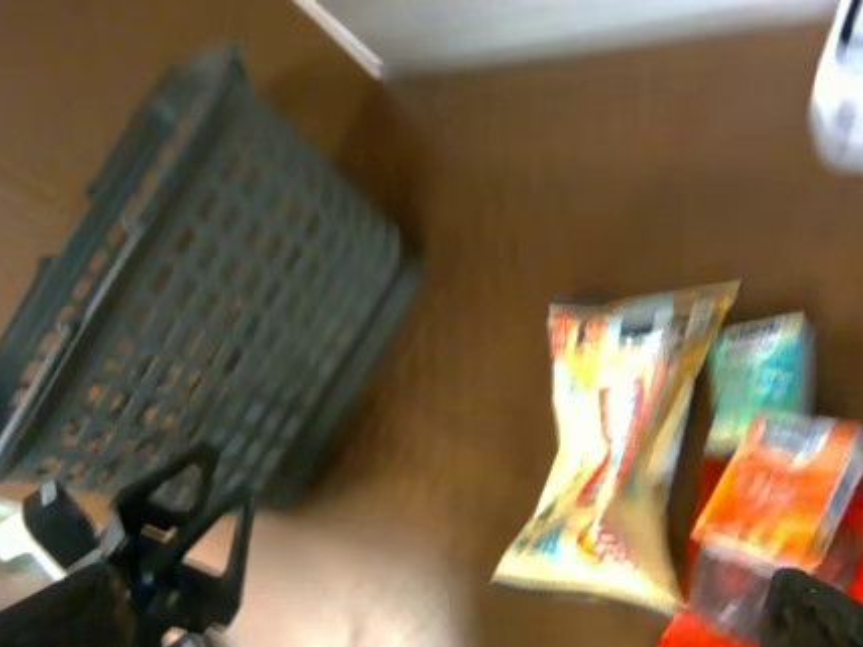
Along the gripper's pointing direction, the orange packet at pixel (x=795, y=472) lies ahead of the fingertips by 19cm.
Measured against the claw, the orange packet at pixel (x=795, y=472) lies right.
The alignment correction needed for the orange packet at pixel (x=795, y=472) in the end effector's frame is 17cm to the right and 11cm down.
